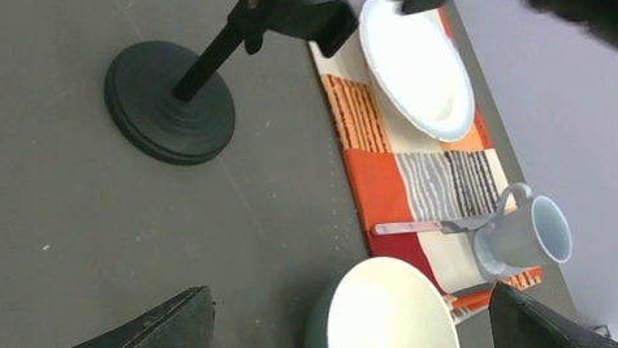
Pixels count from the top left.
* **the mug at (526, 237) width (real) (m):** 0.103
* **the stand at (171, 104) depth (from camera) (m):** 0.421
